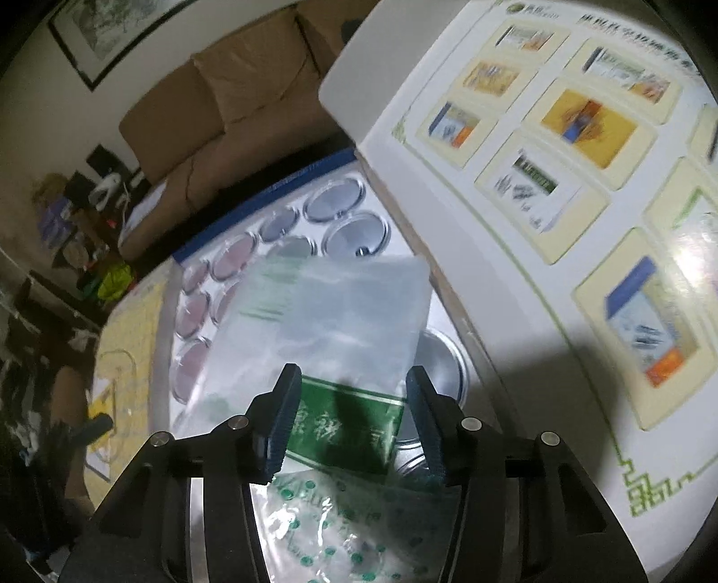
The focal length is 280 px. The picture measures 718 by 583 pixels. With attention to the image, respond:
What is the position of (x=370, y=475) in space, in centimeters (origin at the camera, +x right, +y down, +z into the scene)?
(0.9, 9.1, 12.2)

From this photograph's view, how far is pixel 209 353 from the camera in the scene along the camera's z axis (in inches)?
8.15

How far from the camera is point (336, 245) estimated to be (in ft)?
0.76

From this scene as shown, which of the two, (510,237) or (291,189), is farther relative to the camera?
(291,189)

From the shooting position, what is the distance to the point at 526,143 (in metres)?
0.11

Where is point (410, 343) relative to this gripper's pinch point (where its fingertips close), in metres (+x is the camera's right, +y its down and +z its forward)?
(0.034, -0.009, 0.036)

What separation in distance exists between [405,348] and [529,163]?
0.13 metres

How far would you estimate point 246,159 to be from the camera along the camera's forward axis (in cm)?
82.4

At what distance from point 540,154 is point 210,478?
18.3cm

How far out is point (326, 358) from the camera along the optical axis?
174 millimetres

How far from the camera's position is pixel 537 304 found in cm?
10.5

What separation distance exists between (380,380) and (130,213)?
149.9 cm

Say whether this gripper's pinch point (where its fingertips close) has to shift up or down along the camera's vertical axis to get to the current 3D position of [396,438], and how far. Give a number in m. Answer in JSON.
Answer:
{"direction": "down", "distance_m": 0.037}

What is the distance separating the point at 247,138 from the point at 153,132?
0.80 meters

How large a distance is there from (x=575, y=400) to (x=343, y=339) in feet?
0.46

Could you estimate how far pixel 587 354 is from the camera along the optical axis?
81mm

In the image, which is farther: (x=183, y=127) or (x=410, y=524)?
(x=183, y=127)

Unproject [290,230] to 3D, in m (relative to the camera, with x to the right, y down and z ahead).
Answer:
(-0.061, -0.067, 0.265)

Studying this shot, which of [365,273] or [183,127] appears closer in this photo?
[365,273]

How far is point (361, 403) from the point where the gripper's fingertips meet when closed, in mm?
30

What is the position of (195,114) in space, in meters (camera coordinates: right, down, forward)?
(-0.800, -0.935, 1.020)

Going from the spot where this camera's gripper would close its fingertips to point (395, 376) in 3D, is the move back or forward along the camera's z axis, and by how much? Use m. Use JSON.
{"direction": "forward", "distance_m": 0.025}

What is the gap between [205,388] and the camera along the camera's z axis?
0.619ft

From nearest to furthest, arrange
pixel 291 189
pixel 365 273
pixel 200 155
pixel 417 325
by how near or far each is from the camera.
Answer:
pixel 417 325 < pixel 365 273 < pixel 291 189 < pixel 200 155

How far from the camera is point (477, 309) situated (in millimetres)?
133

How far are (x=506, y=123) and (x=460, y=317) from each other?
0.12m

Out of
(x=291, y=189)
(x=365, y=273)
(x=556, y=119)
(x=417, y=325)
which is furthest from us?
(x=291, y=189)
